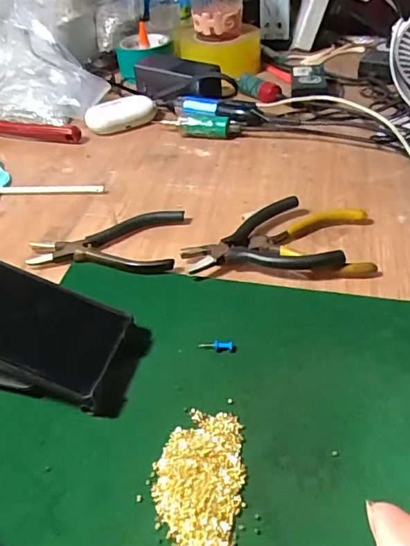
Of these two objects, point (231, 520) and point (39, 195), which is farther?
point (39, 195)

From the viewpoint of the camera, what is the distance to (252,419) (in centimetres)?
32.3

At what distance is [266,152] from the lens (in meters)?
0.56

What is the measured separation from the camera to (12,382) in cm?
33.9

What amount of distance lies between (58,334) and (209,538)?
0.16m

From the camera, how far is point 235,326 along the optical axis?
0.38 meters

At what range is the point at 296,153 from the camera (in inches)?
22.25

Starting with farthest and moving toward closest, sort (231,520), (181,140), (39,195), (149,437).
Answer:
(181,140), (39,195), (149,437), (231,520)

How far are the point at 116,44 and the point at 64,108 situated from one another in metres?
0.24

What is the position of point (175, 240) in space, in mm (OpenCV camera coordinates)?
(-28, -31, 466)

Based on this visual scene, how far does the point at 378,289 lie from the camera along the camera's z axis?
402 millimetres

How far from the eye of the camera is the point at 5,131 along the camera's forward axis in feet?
2.11

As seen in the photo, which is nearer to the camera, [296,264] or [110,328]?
[110,328]

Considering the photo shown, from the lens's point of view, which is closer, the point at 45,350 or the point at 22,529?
the point at 22,529

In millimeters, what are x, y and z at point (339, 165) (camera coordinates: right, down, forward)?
(148, -119, 543)

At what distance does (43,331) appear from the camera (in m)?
0.35

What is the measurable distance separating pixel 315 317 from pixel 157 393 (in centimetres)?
13.0

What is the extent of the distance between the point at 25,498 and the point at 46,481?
0.56 inches

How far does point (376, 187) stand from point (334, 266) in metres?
0.15

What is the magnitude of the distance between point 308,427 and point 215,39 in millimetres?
611

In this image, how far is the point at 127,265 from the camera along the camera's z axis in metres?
0.43

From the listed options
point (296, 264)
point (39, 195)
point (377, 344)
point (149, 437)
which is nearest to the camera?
point (149, 437)

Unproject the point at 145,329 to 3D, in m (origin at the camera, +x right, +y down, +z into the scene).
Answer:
(-0.046, 0.044, 0.384)
